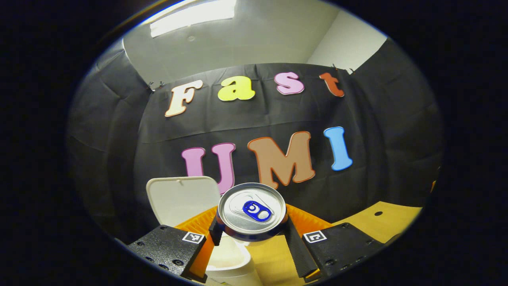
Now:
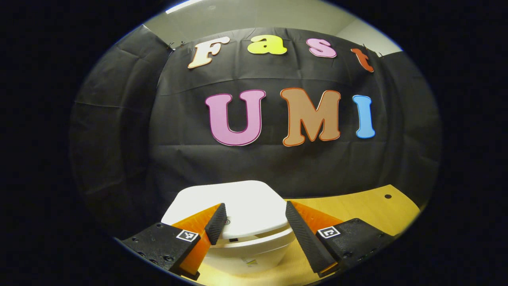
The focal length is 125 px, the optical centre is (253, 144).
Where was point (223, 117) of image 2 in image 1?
[198, 171]
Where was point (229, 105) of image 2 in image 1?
[203, 159]
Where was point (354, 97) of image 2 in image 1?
[325, 131]
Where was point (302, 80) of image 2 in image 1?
[270, 126]
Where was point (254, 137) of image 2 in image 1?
[228, 188]
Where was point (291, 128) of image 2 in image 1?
[262, 177]
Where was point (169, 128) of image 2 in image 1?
[151, 177]
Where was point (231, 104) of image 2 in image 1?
[205, 158]
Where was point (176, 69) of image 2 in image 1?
[155, 115]
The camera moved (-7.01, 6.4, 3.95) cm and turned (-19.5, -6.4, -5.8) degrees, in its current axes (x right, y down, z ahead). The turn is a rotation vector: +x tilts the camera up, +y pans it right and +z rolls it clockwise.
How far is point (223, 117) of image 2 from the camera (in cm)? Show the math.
Same point in image 1: (198, 171)
Lens distortion: too large to triangulate
Estimated depth ≈ 59.5 cm
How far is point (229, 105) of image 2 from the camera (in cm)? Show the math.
Same point in image 1: (203, 159)
Lens distortion: too large to triangulate
Estimated depth ≈ 58.4 cm
